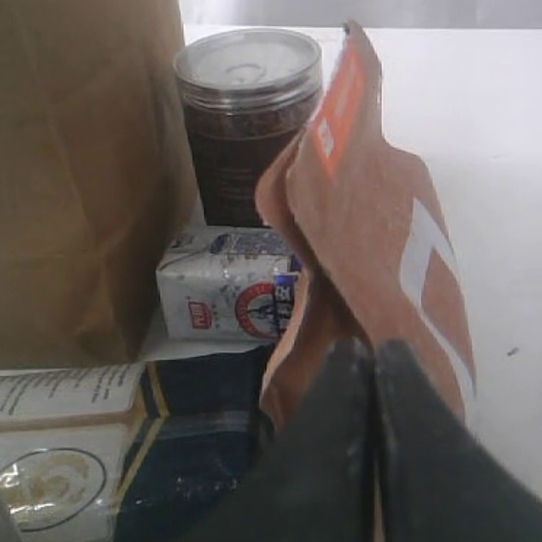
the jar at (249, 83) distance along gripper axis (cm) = 24.3
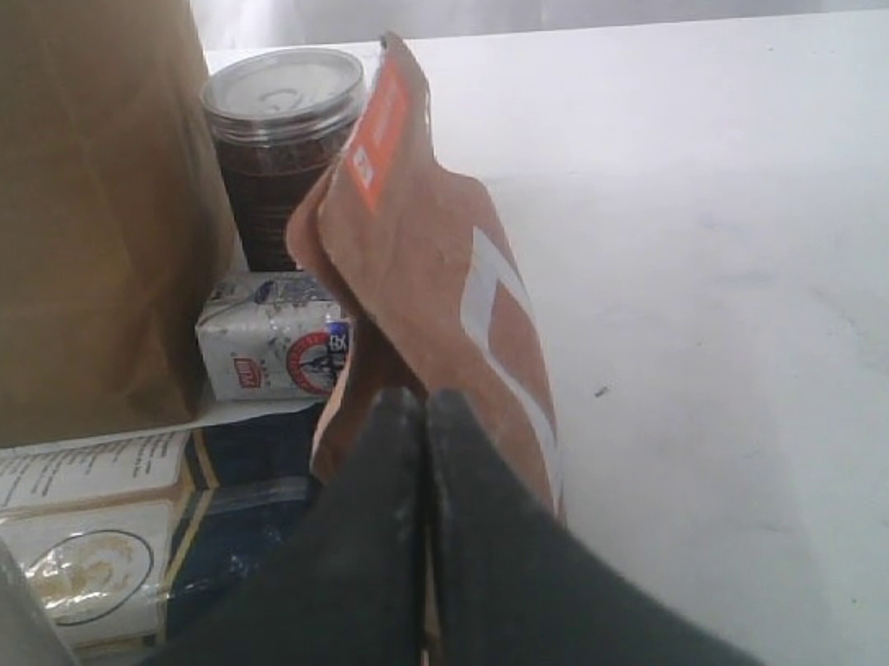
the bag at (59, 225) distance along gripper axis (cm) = 18.2
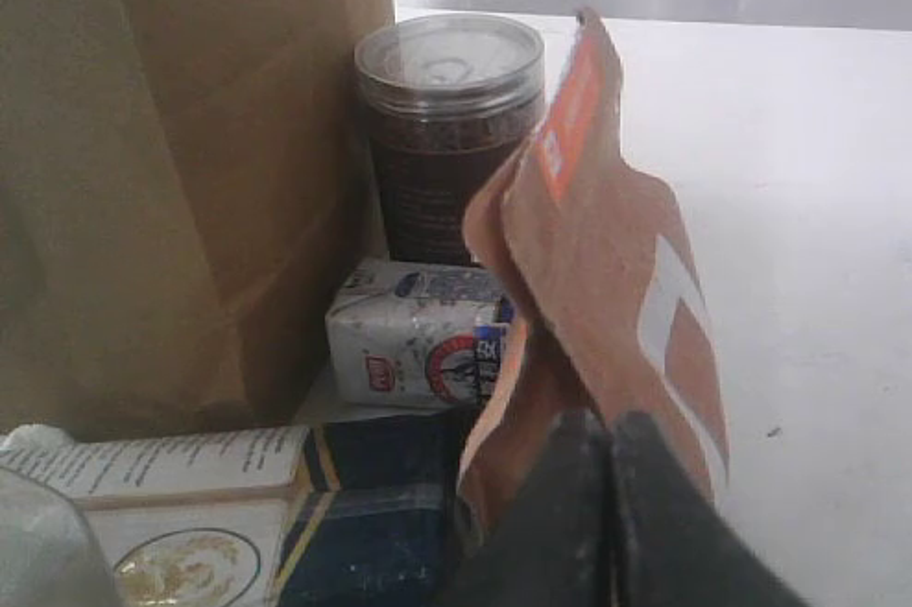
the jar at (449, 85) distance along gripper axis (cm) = 24.4
